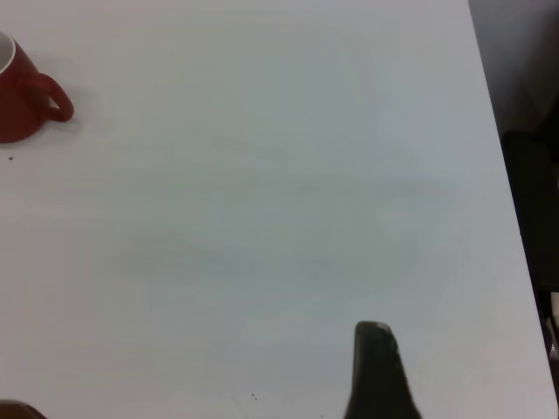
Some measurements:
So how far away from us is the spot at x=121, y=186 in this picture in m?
0.55 m from the camera.
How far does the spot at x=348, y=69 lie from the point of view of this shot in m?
About 0.63 m.
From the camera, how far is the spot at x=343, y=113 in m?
That's 0.60 m.
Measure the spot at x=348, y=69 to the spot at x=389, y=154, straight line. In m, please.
0.13 m
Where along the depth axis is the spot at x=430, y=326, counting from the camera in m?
0.48 m or so.
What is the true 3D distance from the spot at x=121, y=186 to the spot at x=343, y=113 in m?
About 0.25 m, straight-line.
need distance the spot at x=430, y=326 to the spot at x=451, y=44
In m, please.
It comes to 0.36 m.
